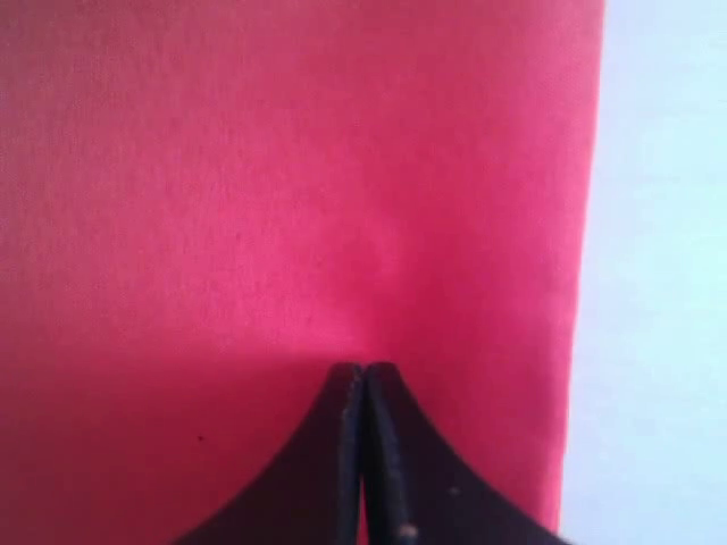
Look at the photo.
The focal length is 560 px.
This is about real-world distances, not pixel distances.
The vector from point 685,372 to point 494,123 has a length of 2.4 inches.
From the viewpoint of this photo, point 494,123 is 4.4 inches away.
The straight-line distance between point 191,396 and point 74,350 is 1.1 inches.
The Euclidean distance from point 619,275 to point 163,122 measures 3.8 inches.
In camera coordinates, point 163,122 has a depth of 4.6 inches.
